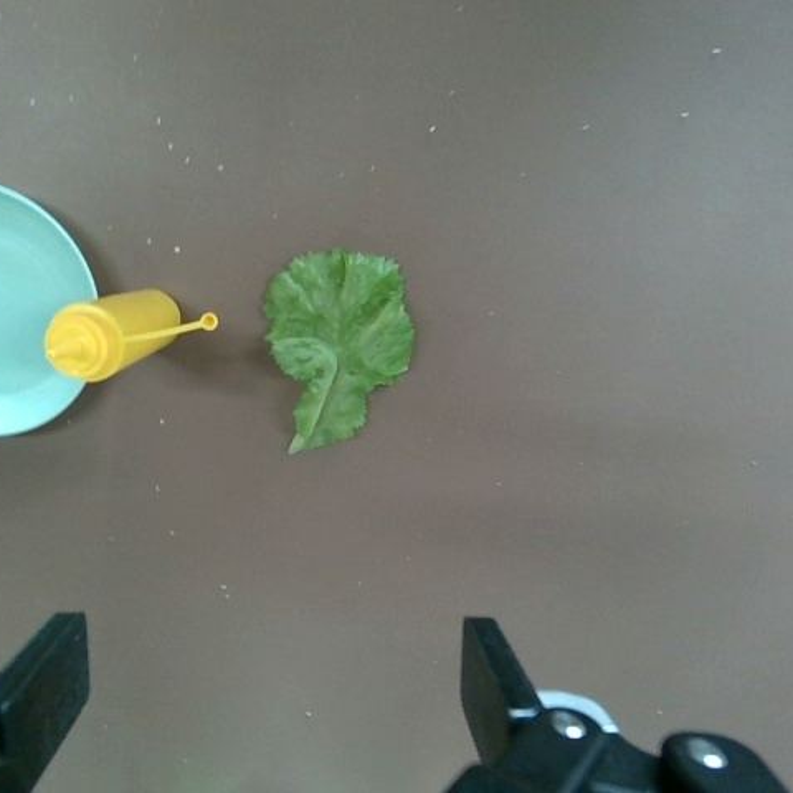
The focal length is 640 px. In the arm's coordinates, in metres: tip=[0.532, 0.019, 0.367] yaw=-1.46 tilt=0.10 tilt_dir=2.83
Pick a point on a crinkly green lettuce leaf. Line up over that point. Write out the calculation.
Crinkly green lettuce leaf: at (336, 346)
Spot straight below the gripper: (322, 385)
Offset right in the picture ≈ 0.011 m
Offset up in the picture ≈ 0.030 m
Picture right, in the arm's axes = (cos(yaw), sin(yaw)) = (cos(-1.46), sin(-1.46)) = (0.111, -0.994)
Picture up, in the arm's axes = (-sin(yaw), cos(yaw)) = (0.994, 0.111)
Move = offset right × picture right + offset up × picture up = 0.011 × (0.111, -0.994) + 0.030 × (0.994, 0.111) = (0.031, -0.008) m
New position = tip + move = (0.532, 0.019) + (0.031, -0.008) = (0.563, 0.011) m
Length of the move = √(0.031² + (-0.008)²) = 0.032 m
Already lined up (within 0.02 m)? 0.032 ≥ 0.02, so no
